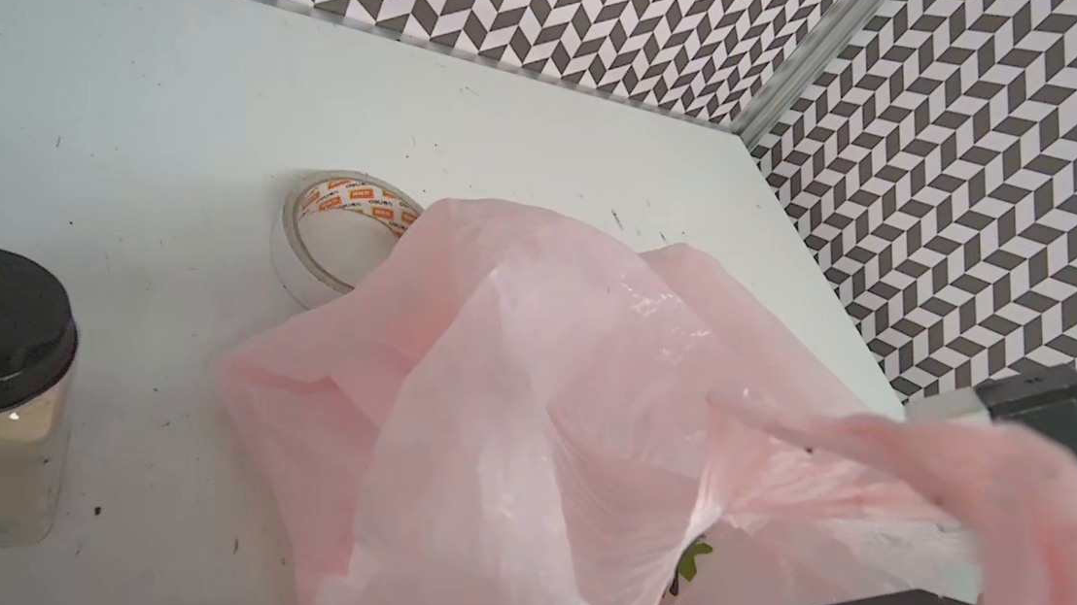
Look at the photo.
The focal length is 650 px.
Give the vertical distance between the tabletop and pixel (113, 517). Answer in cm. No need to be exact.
0
